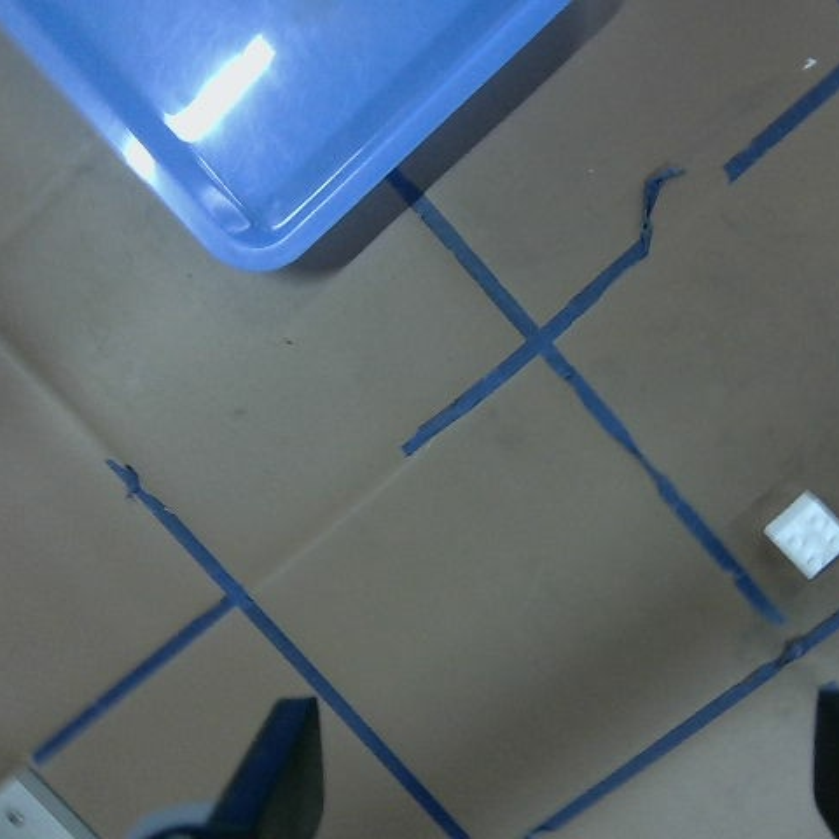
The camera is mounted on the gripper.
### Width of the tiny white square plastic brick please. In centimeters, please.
3.8 centimetres

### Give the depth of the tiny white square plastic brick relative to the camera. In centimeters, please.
45.6 centimetres

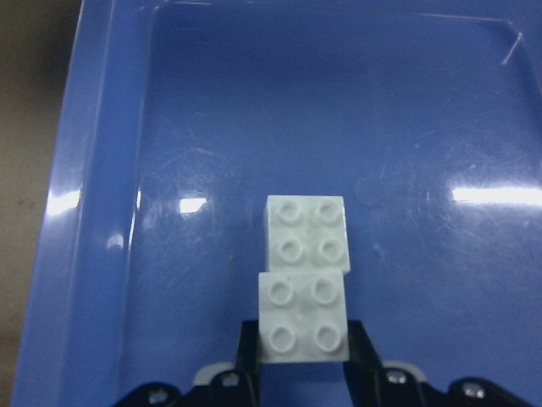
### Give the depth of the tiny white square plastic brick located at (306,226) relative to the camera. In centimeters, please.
15.8 centimetres

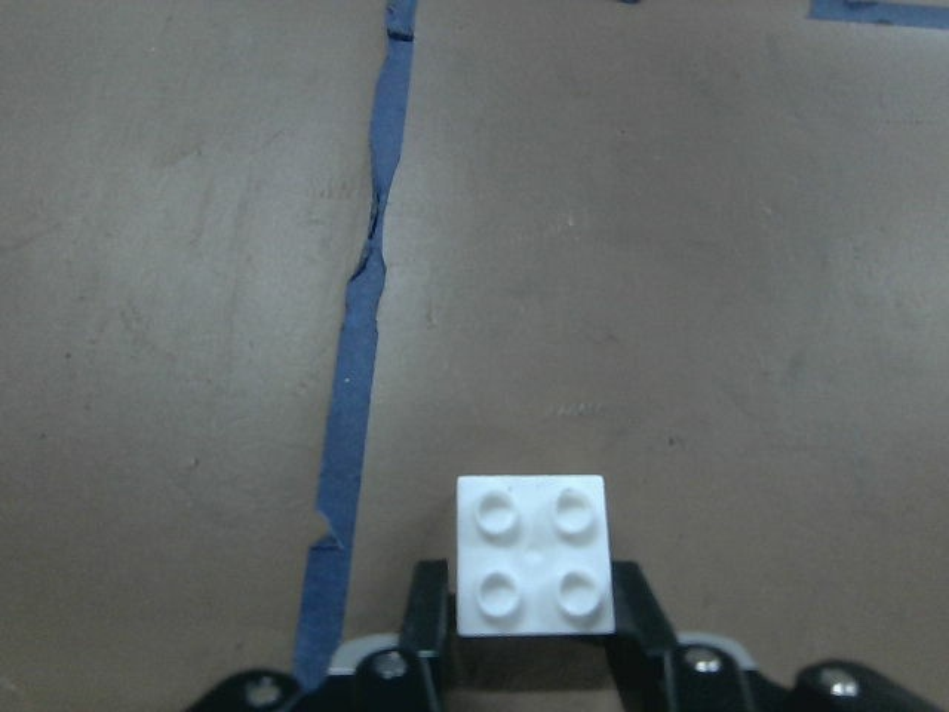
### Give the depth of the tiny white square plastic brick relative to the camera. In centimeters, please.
13.7 centimetres

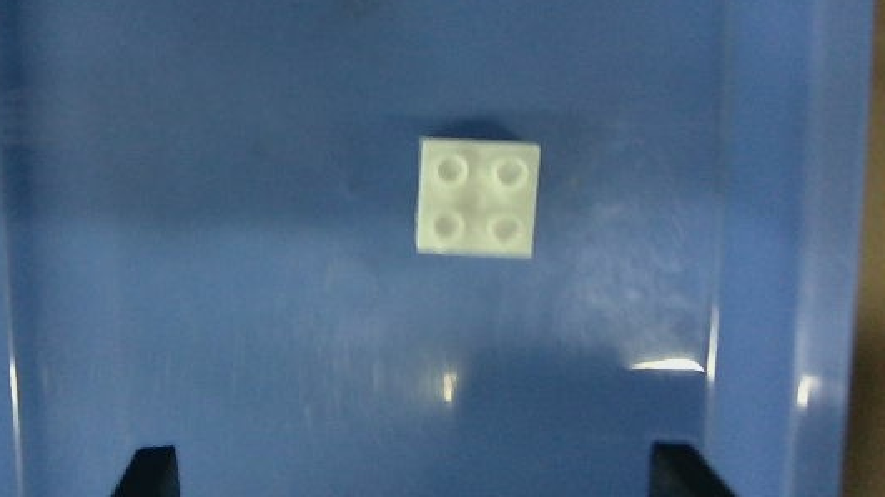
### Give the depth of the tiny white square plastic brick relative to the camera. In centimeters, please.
23.1 centimetres

